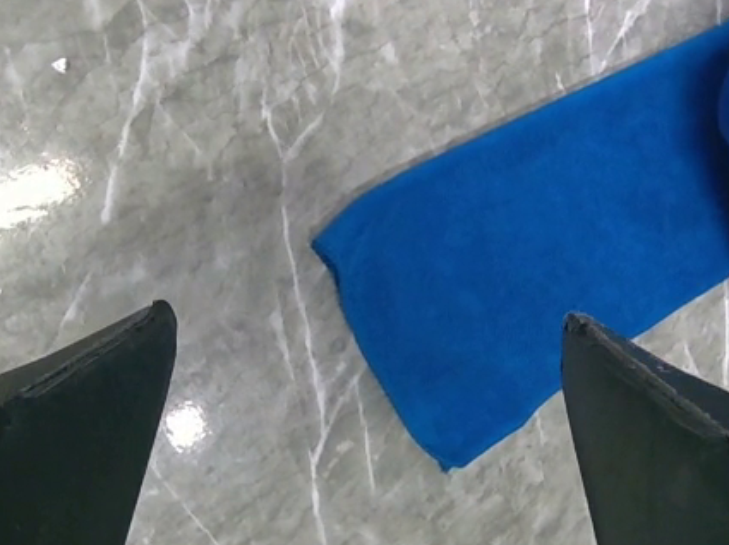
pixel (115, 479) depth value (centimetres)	12.3
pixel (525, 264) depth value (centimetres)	36.4
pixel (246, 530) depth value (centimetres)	32.4
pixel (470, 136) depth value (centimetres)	35.1
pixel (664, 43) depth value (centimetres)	39.5
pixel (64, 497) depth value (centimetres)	10.4
